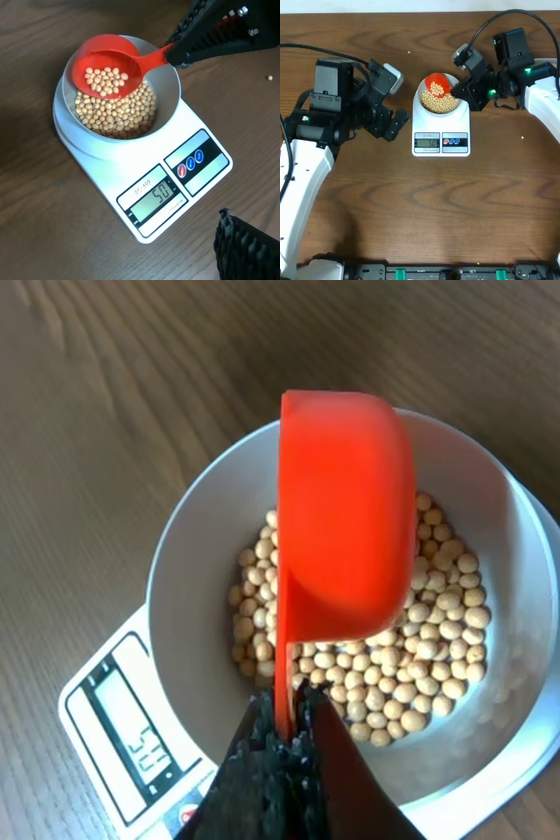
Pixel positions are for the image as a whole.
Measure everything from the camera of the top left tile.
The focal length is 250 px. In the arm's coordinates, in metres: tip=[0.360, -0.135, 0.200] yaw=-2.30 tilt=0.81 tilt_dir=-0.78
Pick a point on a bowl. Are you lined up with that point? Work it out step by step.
Bowl: pixel (166, 82)
Where the gripper would land if lowered vertically: (93, 231)
Offset right in the image: about 0.073 m
Offset up in the image: about 0.154 m
Image right, in the arm's axes = (cos(yaw), sin(yaw)) = (cos(-2.30), sin(-2.30)) = (-0.666, -0.746)
Image up, in the arm's axes = (-sin(yaw), cos(yaw)) = (0.746, -0.666)
Move = offset right * image right + offset up * image up = 0.073 * (-0.666, -0.746) + 0.154 * (0.746, -0.666) = (0.066, -0.157) m
Goal = tip + move = (0.360, -0.135) + (0.066, -0.157) = (0.426, -0.292) m
Distance to move = sqrt(0.066^2 + (-0.157)^2) = 0.170 m
Lined up (within 0.02 m)? 0.170 >= 0.02, so no
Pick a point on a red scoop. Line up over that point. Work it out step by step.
Red scoop: pixel (105, 69)
Where the gripper would land if lowered vertically: (93, 231)
Offset right in the image: about 0.005 m
Offset up in the image: about 0.140 m
Image right, in the arm's axes = (cos(yaw), sin(yaw)) = (cos(-2.30), sin(-2.30)) = (-0.666, -0.746)
Image up, in the arm's axes = (-sin(yaw), cos(yaw)) = (0.746, -0.666)
Move = offset right * image right + offset up * image up = 0.005 * (-0.666, -0.746) + 0.140 * (0.746, -0.666) = (0.101, -0.097) m
Goal = tip + move = (0.360, -0.135) + (0.101, -0.097) = (0.461, -0.232) m
Distance to move = sqrt(0.101^2 + (-0.097)^2) = 0.140 m
Lined up to begin with (within 0.02 m)? 0.140 >= 0.02, so no
